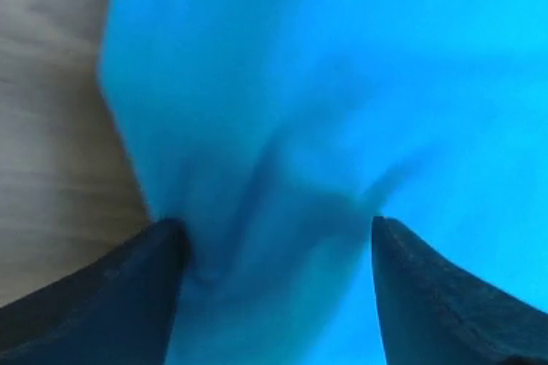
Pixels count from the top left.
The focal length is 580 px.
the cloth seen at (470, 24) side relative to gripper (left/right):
right
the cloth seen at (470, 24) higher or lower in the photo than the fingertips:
higher
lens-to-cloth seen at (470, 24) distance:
15.0 cm
